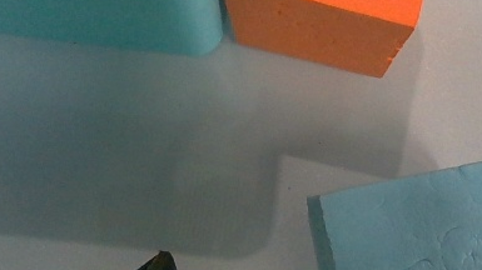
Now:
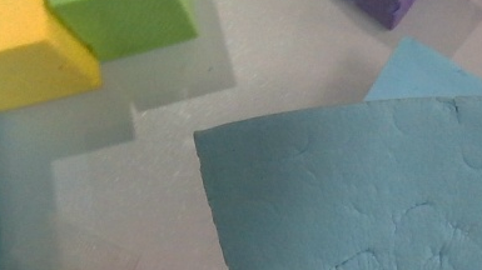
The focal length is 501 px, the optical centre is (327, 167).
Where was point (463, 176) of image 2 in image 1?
moved
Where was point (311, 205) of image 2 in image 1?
moved
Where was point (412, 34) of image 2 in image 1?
out of view
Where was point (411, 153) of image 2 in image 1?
moved
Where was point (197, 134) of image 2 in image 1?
moved
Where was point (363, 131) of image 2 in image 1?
moved
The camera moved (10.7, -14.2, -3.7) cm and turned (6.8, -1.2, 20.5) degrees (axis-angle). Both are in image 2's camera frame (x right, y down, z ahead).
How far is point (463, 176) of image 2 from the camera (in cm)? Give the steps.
In image 1: it moved, so can't triangulate
Depth by eye ≈ 8.3 cm
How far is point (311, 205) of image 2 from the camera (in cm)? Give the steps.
In image 1: it moved, so can't triangulate
Depth by eye ≈ 8.3 cm
